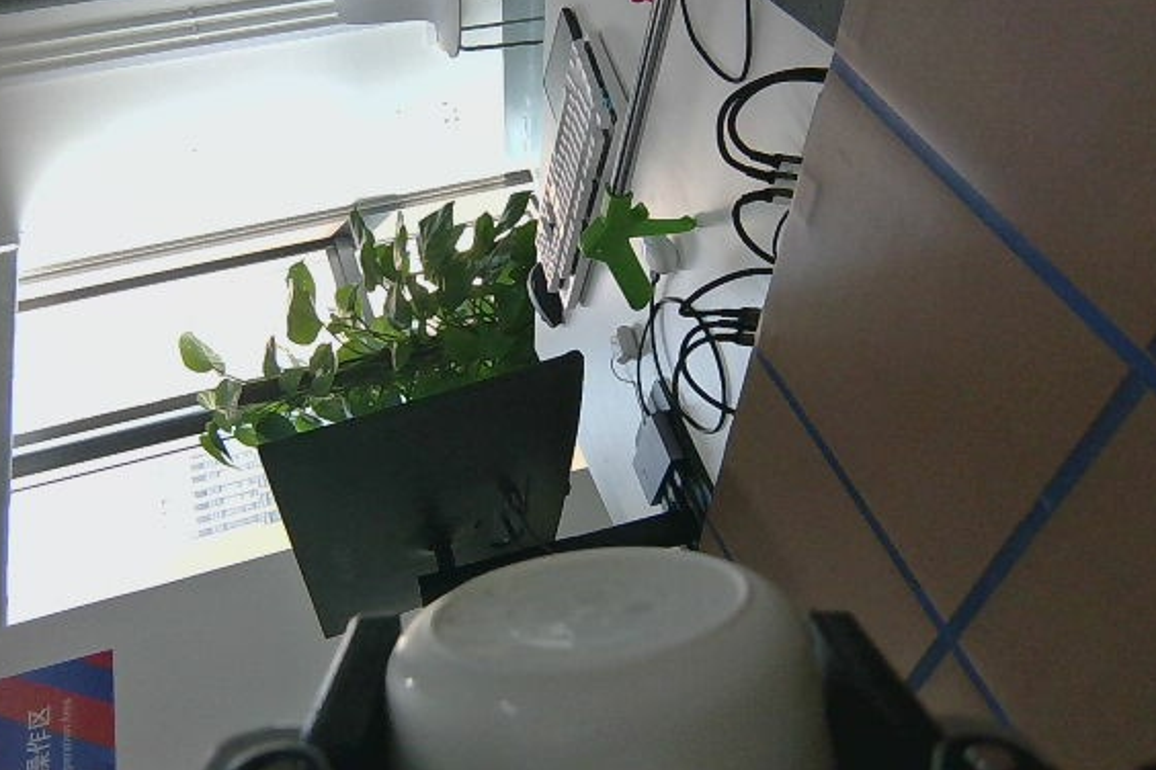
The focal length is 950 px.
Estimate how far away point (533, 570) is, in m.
0.14
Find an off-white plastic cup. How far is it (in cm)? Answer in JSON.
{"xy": [615, 674], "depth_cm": 10.9}
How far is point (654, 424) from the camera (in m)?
1.11
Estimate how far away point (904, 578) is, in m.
0.58
